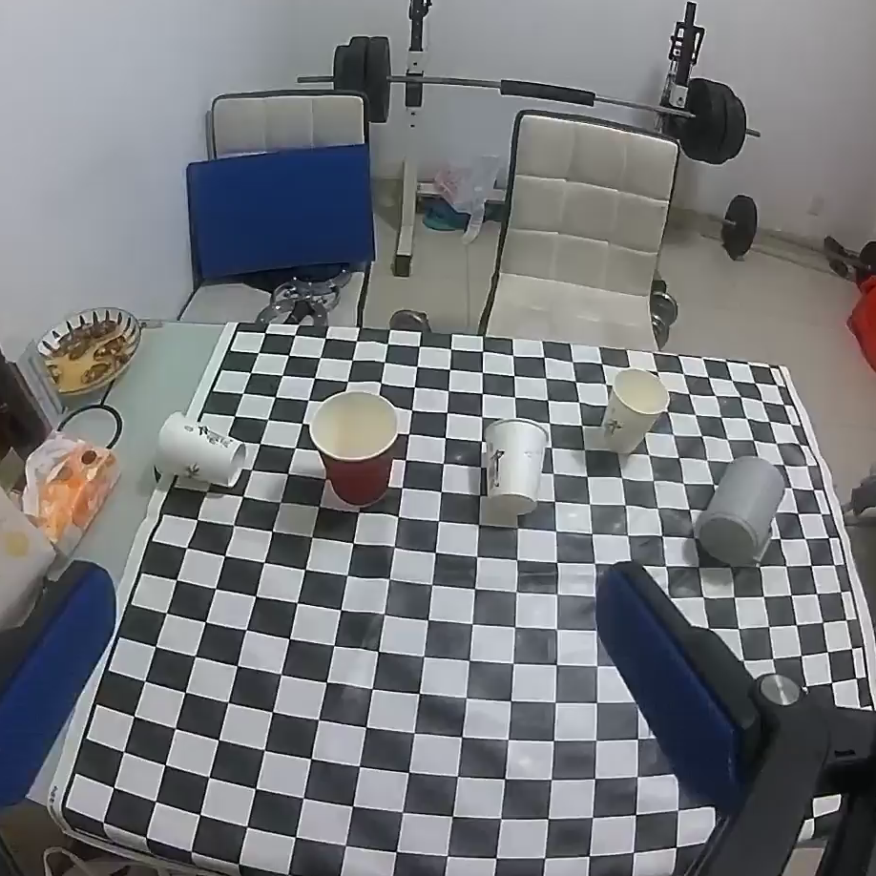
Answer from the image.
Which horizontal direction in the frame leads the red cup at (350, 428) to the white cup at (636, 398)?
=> right
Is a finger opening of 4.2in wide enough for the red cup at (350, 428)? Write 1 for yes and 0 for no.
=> 1
